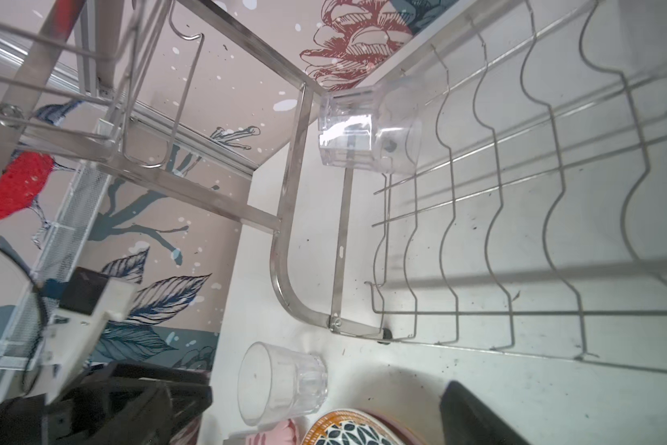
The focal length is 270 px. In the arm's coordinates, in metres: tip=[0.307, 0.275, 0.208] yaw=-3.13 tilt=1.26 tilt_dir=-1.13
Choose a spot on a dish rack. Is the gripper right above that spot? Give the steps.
Dish rack: pixel (525, 252)
Spot straight below the gripper: (514, 410)
Gap right in the picture ≈ 0.047 m
Gap up in the picture ≈ 0.099 m
Picture right, in the arm's axes = (cos(yaw), sin(yaw)) = (cos(-3.13), sin(-3.13)) = (-1.000, -0.012)
Picture up, in the arm's axes = (-sin(yaw), cos(yaw)) = (0.012, -1.000)
Move = gap right × picture right + gap up × picture up = 0.047 × (-1.000, -0.012) + 0.099 × (0.012, -1.000) = (-0.046, -0.100) m
New position = tip + move = (0.307, 0.275) + (-0.046, -0.100) = (0.261, 0.175) m
Length of the move = √((-0.046)² + (-0.100)²) = 0.110 m
Lined up (within 0.02 m)? 0.110 ≥ 0.02, so no
